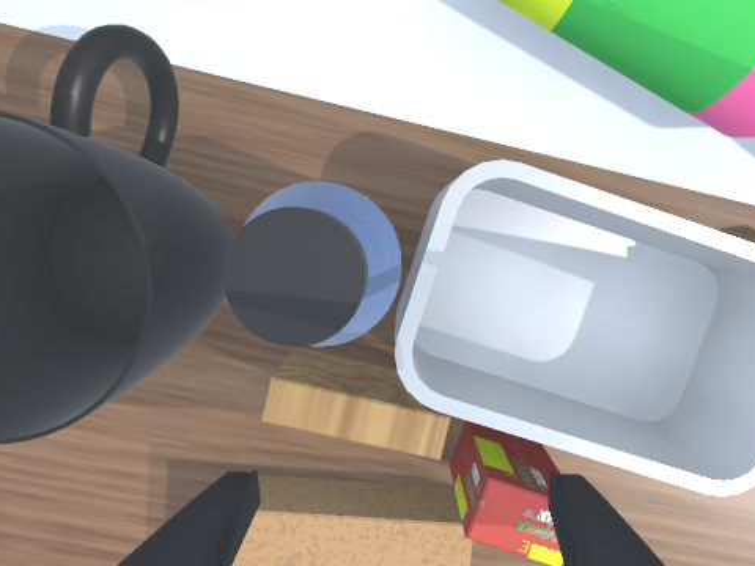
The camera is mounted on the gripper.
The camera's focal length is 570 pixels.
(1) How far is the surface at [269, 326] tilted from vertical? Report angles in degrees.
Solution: 90°
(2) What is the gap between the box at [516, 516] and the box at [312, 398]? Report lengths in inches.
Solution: 0.6 inches
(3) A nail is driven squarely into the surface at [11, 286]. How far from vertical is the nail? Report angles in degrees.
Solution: 84°
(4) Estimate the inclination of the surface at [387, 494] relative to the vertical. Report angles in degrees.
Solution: 0°
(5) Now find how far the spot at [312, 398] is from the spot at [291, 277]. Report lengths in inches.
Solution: 3.5 inches
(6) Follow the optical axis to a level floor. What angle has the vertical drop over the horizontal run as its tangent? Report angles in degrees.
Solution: 84°
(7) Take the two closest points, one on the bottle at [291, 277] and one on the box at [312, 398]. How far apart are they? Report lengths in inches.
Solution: 0.9 inches
